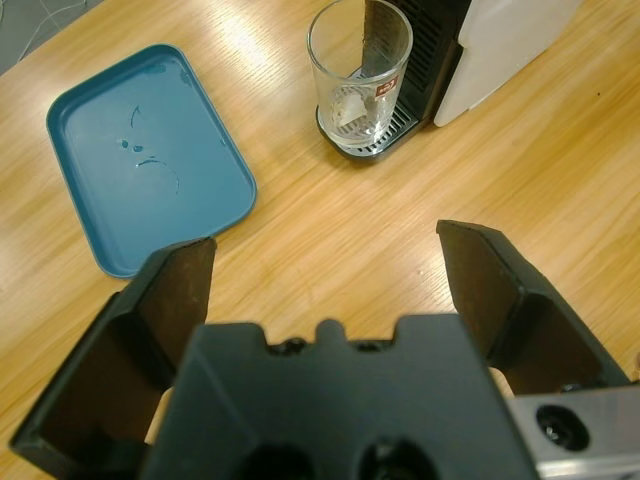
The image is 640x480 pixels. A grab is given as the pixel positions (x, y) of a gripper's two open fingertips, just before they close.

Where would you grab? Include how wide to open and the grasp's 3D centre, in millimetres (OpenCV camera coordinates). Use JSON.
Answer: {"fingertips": [[204, 124], [228, 111]], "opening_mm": 28, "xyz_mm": [-117, -151, 317]}

